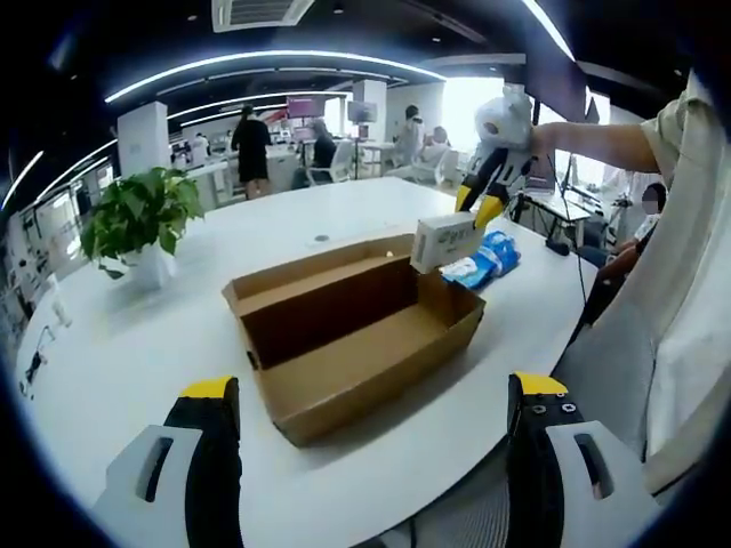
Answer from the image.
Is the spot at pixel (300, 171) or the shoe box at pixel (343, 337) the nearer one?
The shoe box at pixel (343, 337)

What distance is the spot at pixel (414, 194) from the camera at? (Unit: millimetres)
1039 millimetres

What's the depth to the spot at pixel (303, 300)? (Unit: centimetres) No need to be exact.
31 centimetres

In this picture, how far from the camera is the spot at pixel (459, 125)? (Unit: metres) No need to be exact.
4.59 metres

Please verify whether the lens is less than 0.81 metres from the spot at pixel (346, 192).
No

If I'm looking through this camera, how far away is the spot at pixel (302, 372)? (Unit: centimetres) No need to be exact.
30 centimetres

